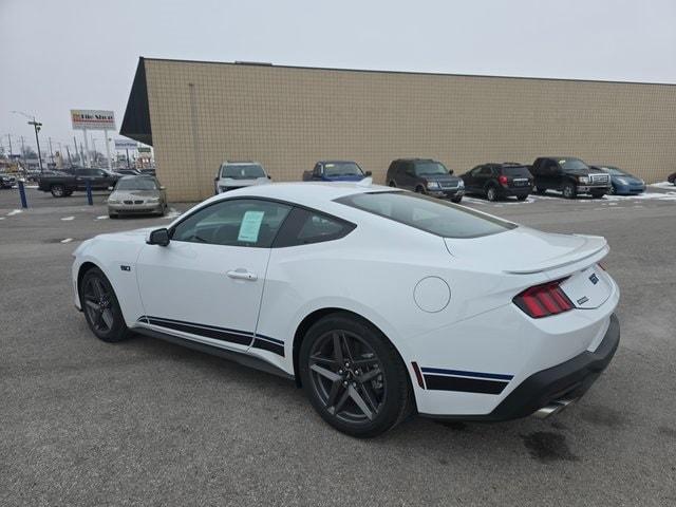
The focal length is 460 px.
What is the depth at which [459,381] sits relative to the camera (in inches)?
90.4

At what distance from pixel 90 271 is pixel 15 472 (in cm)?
209

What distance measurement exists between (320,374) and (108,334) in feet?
7.66

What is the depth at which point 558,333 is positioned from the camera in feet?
7.09

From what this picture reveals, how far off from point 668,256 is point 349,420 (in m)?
7.31

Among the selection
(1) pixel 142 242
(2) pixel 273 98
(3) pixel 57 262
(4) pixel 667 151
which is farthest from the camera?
(4) pixel 667 151

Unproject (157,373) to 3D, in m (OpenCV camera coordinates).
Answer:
(-1.40, 0.93, 3.55)

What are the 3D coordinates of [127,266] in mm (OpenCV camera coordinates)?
(-1735, 109, 3762)

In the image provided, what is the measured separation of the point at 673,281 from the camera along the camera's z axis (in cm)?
605

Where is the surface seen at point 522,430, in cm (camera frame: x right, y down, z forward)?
(113, 108, 279)

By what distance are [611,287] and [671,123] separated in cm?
3226

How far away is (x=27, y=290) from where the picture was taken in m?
5.86

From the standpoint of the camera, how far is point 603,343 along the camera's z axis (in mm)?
2535

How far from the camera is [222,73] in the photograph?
20.0 meters

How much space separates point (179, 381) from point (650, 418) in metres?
3.20

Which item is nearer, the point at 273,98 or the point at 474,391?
the point at 474,391

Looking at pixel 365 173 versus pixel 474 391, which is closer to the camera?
pixel 474 391

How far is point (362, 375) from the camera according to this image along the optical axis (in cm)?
262

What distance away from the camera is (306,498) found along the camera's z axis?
2.24 meters

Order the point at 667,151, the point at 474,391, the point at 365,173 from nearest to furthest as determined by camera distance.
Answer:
the point at 474,391, the point at 365,173, the point at 667,151

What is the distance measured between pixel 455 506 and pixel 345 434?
2.53 feet

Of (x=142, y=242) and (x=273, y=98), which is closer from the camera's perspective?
(x=142, y=242)

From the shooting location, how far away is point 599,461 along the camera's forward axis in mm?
2482
